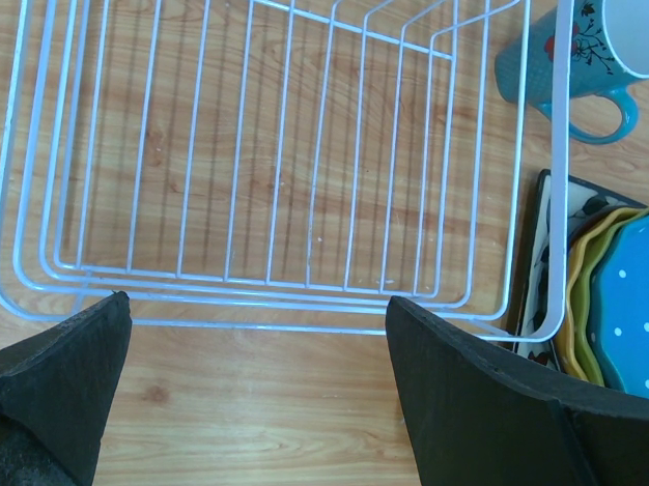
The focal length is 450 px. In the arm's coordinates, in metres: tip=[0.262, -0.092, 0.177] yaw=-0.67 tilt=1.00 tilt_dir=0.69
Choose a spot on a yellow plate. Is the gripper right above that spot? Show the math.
Yellow plate: pixel (624, 212)
Where the gripper would land: (181, 293)
Offset right in the image ≈ 0.371 m
Offset up in the image ≈ 0.073 m
Image right, in the arm's axes = (cos(yaw), sin(yaw)) = (cos(-0.67), sin(-0.67)) = (0.784, -0.621)
Image up, in the arm's axes = (-sin(yaw), cos(yaw)) = (0.621, 0.784)
Move = offset right × image right + offset up × image up = 0.371 × (0.784, -0.621) + 0.073 × (0.621, 0.784) = (0.336, -0.173) m
Goal = tip + move = (0.262, -0.092) + (0.336, -0.173) = (0.598, -0.265) m
Distance to move = √(0.336² + (-0.173)²) = 0.378 m
Lined up (within 0.02 m)? 0.378 ≥ 0.02, so no
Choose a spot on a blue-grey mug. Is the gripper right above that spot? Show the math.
Blue-grey mug: pixel (624, 30)
Where the gripper would land: (181, 293)
Offset right in the image ≈ 0.321 m
Offset up in the image ≈ 0.206 m
Image right, in the arm's axes = (cos(yaw), sin(yaw)) = (cos(-0.67), sin(-0.67)) = (0.784, -0.621)
Image up, in the arm's axes = (-sin(yaw), cos(yaw)) = (0.621, 0.784)
Move = offset right × image right + offset up × image up = 0.321 × (0.784, -0.621) + 0.206 × (0.621, 0.784) = (0.380, -0.038) m
Goal = tip + move = (0.262, -0.092) + (0.380, -0.038) = (0.642, -0.130) m
Distance to move = √(0.380² + (-0.038)²) = 0.382 m
Lined up (within 0.02 m)? 0.382 ≥ 0.02, so no
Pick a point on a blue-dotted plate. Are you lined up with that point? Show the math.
Blue-dotted plate: pixel (640, 326)
Where the gripper would land: (181, 293)
Offset right in the image ≈ 0.362 m
Offset up in the image ≈ -0.023 m
Image right, in the arm's axes = (cos(yaw), sin(yaw)) = (cos(-0.67), sin(-0.67)) = (0.784, -0.621)
Image up, in the arm's axes = (-sin(yaw), cos(yaw)) = (0.621, 0.784)
Move = offset right × image right + offset up × image up = 0.362 × (0.784, -0.621) + (-0.023) × (0.621, 0.784) = (0.270, -0.243) m
Goal = tip + move = (0.262, -0.092) + (0.270, -0.243) = (0.532, -0.335) m
Distance to move = √(0.270² + (-0.243)²) = 0.363 m
Lined up (within 0.02 m)? 0.363 ≥ 0.02, so no
